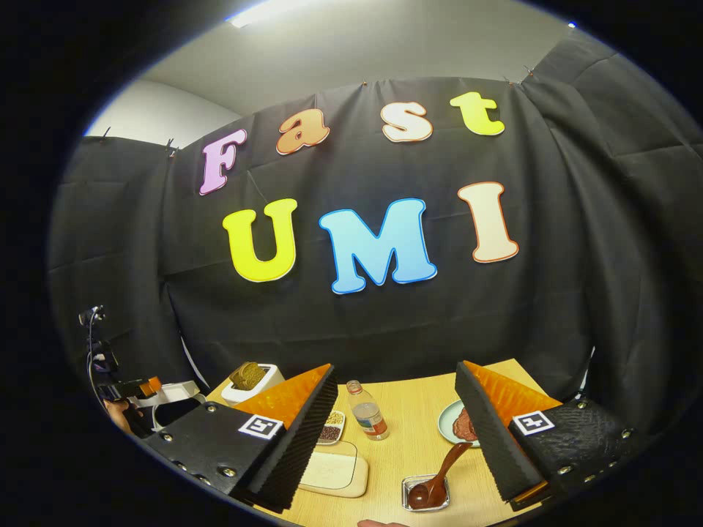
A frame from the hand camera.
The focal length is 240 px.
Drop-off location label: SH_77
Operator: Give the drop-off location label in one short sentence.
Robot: The drop-off location label is SH_77.
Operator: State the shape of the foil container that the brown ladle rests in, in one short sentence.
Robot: The foil container is rectangular.
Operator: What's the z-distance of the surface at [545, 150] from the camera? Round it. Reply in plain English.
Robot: 62 cm, roughly.
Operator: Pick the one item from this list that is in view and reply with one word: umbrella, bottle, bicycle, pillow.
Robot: Bottle
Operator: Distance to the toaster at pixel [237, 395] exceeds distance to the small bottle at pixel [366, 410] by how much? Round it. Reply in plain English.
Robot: The toaster at pixel [237, 395] is 8 cm farther back.
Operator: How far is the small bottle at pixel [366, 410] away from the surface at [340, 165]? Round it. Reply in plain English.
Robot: I'd say 87 cm.
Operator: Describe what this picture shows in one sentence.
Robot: A two-jawed gripper reaches over a wooden table holding a bottle, a ladle and several dishes, with colourful letters on a black curtain behind it.
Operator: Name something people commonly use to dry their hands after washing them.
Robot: A towel
